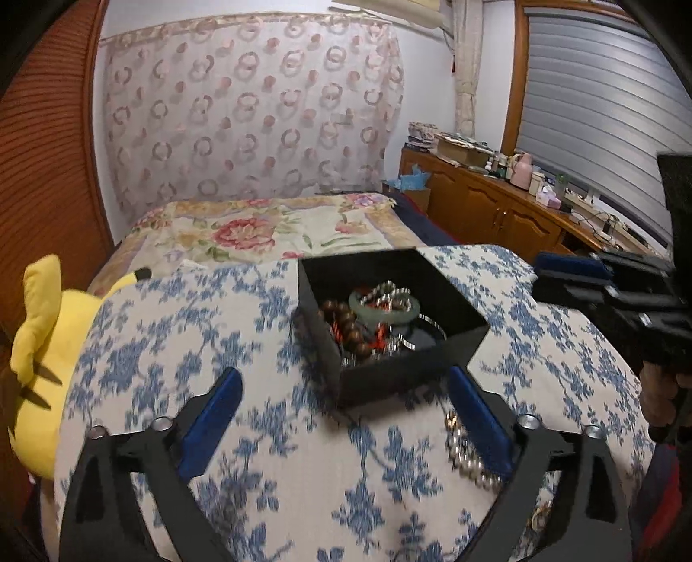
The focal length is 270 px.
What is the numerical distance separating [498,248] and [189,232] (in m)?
1.089

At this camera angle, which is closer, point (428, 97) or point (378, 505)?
point (378, 505)

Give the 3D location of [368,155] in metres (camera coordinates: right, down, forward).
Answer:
(0.182, -1.129, 1.954)

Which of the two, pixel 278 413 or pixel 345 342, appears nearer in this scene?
pixel 278 413

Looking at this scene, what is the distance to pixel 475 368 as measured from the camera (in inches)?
8.90

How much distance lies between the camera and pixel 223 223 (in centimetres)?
106.1

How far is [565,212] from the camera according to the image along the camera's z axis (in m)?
1.136

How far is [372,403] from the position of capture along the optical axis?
0.636ft

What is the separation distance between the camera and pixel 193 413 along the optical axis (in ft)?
0.243

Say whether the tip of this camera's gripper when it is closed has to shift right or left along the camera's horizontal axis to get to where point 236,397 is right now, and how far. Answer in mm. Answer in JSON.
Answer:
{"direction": "left", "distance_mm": 48}

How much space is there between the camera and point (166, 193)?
61.33 inches

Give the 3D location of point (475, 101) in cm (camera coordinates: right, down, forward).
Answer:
(106.4, -157.7, 155.5)

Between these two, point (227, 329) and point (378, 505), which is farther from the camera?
point (227, 329)

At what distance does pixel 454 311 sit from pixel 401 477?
0.150 m

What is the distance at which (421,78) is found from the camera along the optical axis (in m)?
1.645

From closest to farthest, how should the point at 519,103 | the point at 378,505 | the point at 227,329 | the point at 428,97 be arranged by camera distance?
the point at 378,505 < the point at 227,329 < the point at 519,103 < the point at 428,97

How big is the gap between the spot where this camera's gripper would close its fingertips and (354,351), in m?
0.078

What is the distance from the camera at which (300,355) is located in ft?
0.741

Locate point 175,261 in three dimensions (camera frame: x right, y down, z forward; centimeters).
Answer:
(-57.5, -10.9, 76.2)

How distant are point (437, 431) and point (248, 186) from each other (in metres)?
2.047

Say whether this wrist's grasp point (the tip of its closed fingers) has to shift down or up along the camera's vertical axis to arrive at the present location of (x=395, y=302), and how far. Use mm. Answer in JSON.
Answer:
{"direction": "up", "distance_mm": 26}

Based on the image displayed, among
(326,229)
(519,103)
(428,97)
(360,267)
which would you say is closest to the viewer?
(360,267)

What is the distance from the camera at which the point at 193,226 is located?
3.306ft

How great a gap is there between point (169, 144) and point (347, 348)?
2.024 meters

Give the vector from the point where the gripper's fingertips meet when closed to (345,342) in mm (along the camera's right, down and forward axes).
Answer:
(0, 6, 89)

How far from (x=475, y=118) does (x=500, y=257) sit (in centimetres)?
199.2

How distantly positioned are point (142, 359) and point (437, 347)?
0.258 m
